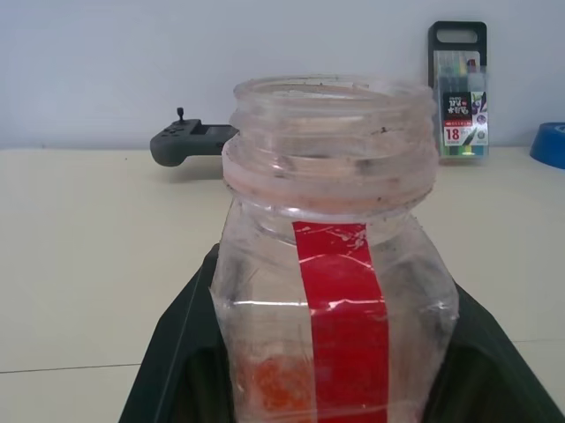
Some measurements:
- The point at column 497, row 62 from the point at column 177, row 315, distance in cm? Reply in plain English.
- As the crow flies, the point at column 497, row 62 to the point at column 177, row 315 is 62.8 cm.
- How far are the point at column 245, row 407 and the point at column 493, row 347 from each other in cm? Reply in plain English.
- The vector from the point at column 245, row 407 to the point at column 493, row 347 has a length of 4.7 cm.
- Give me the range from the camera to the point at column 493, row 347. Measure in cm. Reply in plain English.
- The depth of the point at column 493, row 347 is 6.2 cm.
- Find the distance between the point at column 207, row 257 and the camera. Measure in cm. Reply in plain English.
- The point at column 207, row 257 is at a depth of 7.4 cm.
